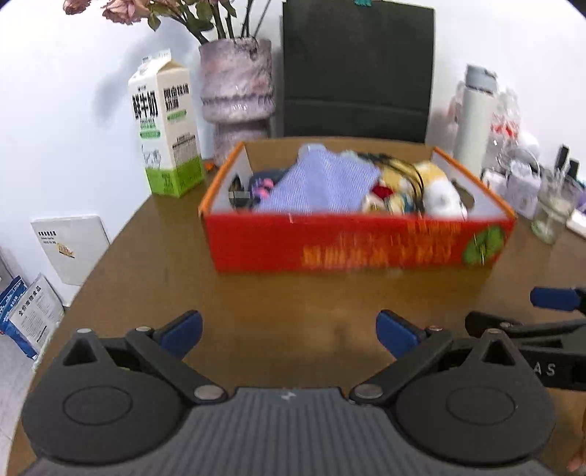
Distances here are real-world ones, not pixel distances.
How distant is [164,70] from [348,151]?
0.953ft

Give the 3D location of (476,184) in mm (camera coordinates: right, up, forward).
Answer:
(242, 78, 290)

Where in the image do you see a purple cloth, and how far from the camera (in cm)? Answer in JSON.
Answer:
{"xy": [322, 187], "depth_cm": 30.0}

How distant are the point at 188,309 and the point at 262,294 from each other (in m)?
0.070

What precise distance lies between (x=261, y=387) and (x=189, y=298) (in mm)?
112

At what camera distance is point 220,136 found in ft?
1.465

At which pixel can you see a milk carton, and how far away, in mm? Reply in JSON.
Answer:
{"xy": [167, 125], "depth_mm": 334}

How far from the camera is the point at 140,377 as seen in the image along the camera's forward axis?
5.8 centimetres

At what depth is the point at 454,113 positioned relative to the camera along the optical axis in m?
0.469

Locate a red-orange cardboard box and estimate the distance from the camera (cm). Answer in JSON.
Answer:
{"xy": [359, 242], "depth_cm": 23.9}

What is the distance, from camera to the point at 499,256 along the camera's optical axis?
0.829ft

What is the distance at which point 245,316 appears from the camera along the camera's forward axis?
225 mm

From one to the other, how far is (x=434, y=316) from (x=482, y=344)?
160 mm

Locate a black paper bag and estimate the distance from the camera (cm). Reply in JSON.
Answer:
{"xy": [357, 70], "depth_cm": 36.4}

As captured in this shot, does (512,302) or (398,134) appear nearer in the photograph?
(512,302)

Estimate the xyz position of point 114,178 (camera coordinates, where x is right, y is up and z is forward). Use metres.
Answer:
(-0.467, 0.175, 0.604)

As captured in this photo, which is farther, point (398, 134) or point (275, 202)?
point (398, 134)

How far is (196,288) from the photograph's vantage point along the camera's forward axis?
0.824 ft

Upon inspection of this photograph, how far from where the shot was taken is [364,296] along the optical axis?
24.0cm

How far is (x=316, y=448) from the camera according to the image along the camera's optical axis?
4.1 centimetres
